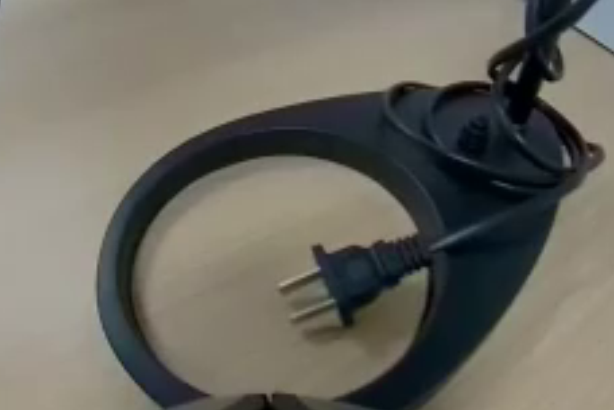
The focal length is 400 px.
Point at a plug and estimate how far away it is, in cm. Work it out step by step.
Pixel: (356, 276)
Edges: (281, 291), (407, 277)
Apparent size = sqrt((407 - 281)**2 + (291 - 277)**2) = 127 px
True size ~ 4.5 cm
Depth = focal length * true size / apparent size = 400 * 4.5 / 127 = 14.2 cm
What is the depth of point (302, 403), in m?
0.102
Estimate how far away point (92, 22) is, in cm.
32.2
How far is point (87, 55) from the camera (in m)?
0.282
